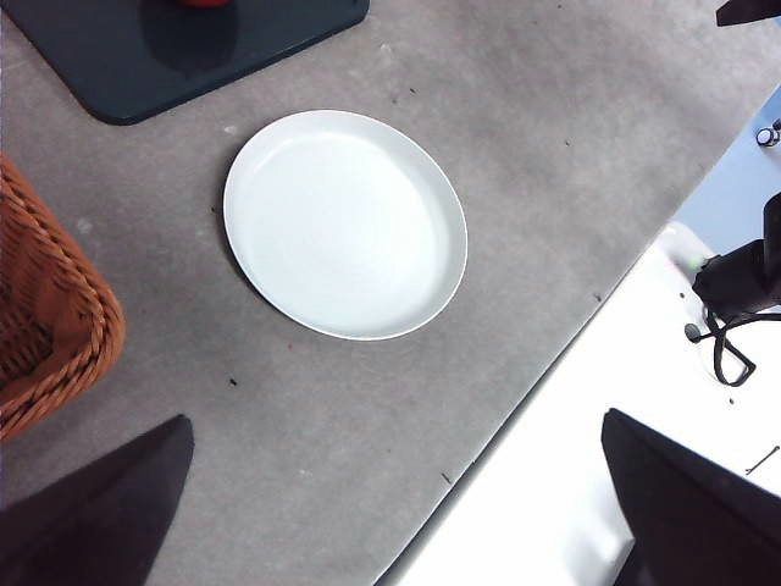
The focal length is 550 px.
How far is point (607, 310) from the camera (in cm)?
49.8
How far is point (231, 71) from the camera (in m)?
0.428
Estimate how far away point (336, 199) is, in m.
0.428
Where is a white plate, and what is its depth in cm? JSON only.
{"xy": [345, 225], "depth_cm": 42.4}
